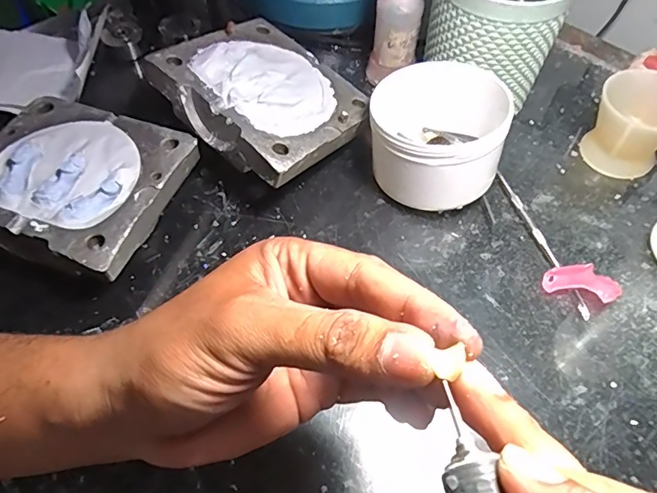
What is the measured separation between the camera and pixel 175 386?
158mm

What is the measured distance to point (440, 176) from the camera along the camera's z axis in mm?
317

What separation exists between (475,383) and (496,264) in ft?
0.703

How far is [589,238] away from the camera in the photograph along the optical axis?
0.347 m

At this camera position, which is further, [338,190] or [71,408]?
[338,190]

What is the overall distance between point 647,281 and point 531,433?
10.08 inches

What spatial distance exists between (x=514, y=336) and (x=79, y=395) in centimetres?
24.2

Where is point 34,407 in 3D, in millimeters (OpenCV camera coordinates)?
(-109, 60, 178)

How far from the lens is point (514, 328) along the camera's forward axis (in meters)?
0.305

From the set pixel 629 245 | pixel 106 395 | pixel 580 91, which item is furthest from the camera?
pixel 580 91

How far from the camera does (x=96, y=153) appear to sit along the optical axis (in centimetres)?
32.7

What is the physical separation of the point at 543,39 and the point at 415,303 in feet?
0.922

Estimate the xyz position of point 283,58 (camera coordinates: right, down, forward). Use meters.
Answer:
(-0.033, -0.140, 0.371)

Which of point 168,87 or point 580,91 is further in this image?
point 580,91

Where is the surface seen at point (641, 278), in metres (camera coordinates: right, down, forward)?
(0.211, 0.022, 0.328)

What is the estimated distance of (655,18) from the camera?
467 mm

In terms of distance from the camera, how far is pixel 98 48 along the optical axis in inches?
17.19

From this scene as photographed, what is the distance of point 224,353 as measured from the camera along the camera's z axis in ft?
0.509

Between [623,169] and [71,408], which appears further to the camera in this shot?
[623,169]

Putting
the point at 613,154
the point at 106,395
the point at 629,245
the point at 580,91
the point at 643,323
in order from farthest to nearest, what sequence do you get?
the point at 580,91, the point at 613,154, the point at 629,245, the point at 643,323, the point at 106,395

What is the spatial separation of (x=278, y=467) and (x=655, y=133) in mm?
344

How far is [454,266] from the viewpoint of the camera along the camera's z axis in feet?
1.083
